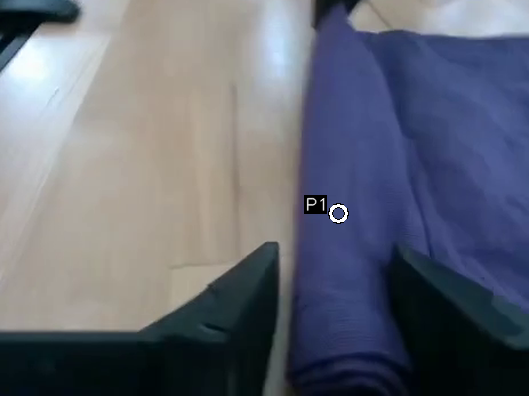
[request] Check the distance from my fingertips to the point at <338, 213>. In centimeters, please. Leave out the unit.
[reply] 1.6
